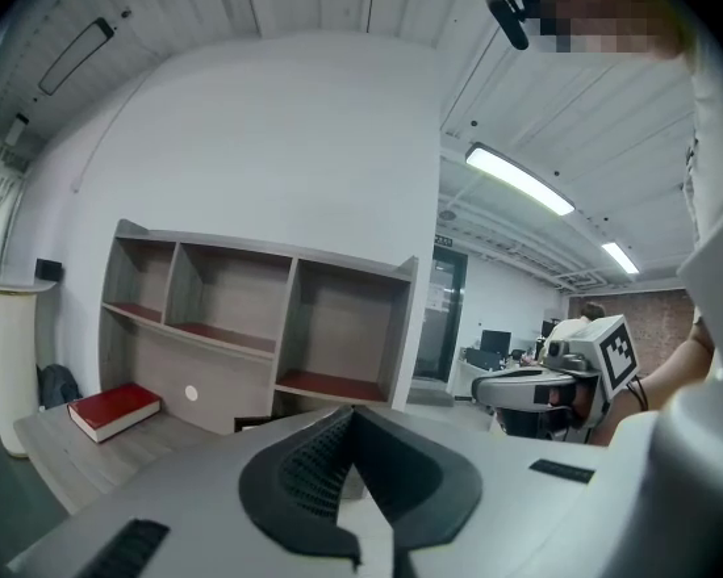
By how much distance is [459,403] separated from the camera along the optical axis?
118.15 inches

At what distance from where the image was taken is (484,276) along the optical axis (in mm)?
3786

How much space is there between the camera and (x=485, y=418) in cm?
245.6

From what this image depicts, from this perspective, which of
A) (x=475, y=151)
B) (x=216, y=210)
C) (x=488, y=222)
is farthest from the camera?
(x=488, y=222)

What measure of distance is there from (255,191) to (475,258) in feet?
13.859

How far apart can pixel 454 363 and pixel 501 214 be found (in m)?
2.773

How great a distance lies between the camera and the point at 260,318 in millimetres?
509

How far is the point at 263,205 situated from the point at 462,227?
12.311ft

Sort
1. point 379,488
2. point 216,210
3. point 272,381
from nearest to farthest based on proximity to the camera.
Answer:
point 379,488 < point 272,381 < point 216,210

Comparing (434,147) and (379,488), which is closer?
(379,488)

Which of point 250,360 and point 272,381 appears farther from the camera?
point 250,360

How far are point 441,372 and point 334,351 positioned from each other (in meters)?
3.626

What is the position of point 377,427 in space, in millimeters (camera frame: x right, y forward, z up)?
(9, 81, -66)

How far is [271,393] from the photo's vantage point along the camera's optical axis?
1.173 feet

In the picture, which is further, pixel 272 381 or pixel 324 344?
pixel 324 344

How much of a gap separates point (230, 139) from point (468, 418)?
12.586ft

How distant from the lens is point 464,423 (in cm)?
232.4

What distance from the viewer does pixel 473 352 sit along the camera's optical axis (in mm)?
3144

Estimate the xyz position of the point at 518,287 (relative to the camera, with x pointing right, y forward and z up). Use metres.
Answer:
(3.524, 3.863, 0.096)

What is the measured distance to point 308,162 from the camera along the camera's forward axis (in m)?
0.610

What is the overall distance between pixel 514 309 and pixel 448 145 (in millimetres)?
3661

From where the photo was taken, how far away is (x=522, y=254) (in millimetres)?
3632

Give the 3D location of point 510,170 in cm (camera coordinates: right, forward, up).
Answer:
(134.0, 143.7, 108.4)
